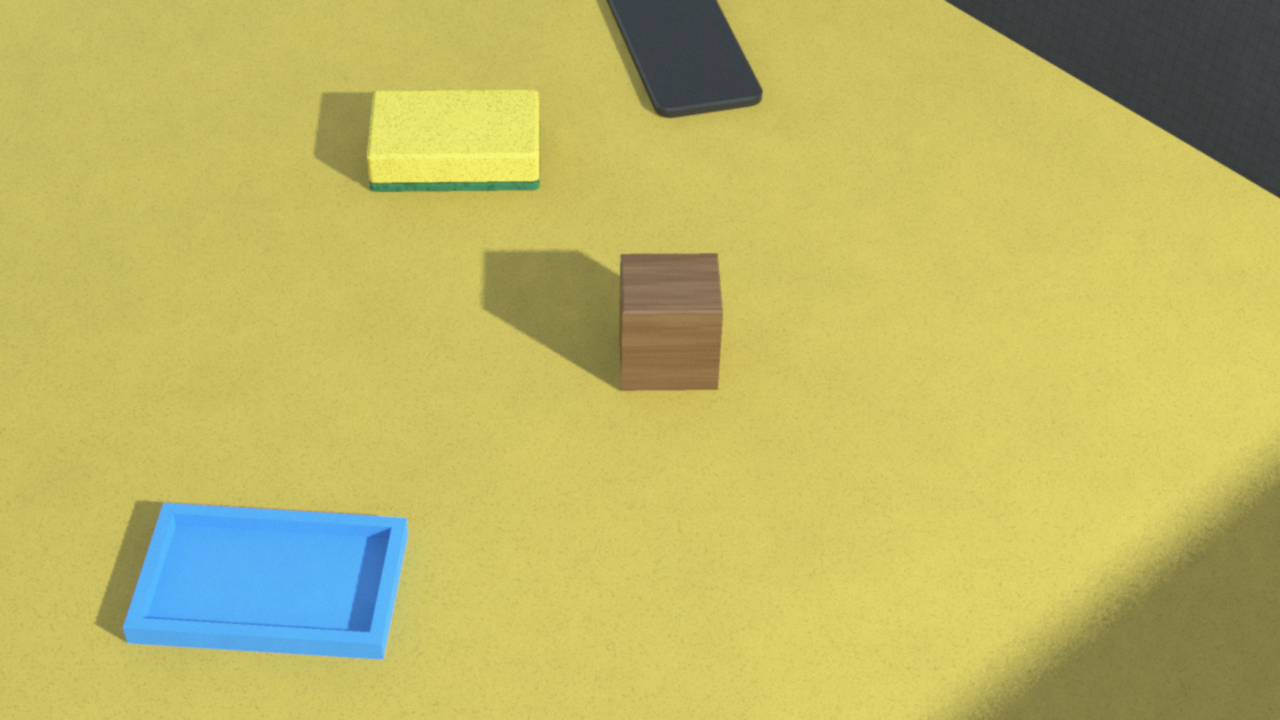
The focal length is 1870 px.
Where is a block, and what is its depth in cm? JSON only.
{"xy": [670, 321], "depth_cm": 94.3}
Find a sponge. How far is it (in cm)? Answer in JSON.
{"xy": [454, 141], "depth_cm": 108.1}
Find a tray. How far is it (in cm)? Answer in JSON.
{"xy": [269, 581], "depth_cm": 88.1}
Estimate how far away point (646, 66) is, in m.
1.17
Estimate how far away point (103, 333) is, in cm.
100.2
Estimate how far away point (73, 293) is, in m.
1.02
